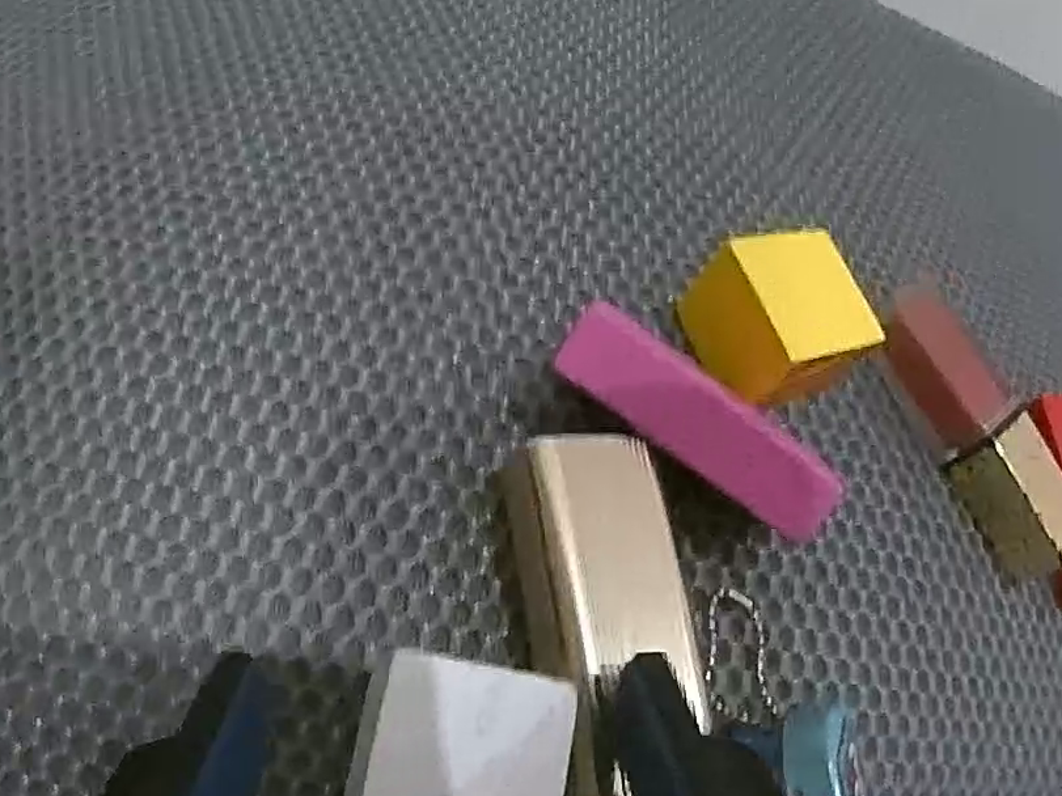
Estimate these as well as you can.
**Question:** Judging by the image, how wide do you think the pink block @ <608, 358> is? Give it in meters. Return JSON.
**Answer:** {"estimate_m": 0.016}

**Question:** Which is at a greater distance from the camera, the yellow cube @ <775, 316> or the white block @ <462, 748>? Return JSON.
**Answer:** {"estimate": "yellow cube"}

